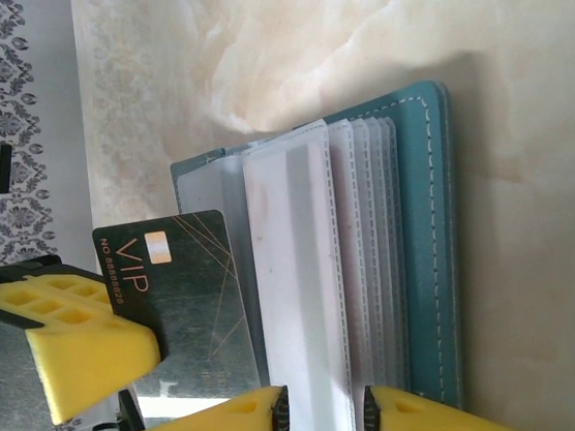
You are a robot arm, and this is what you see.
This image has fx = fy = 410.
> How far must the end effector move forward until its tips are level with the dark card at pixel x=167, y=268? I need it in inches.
2.3
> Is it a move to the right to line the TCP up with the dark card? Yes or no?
no
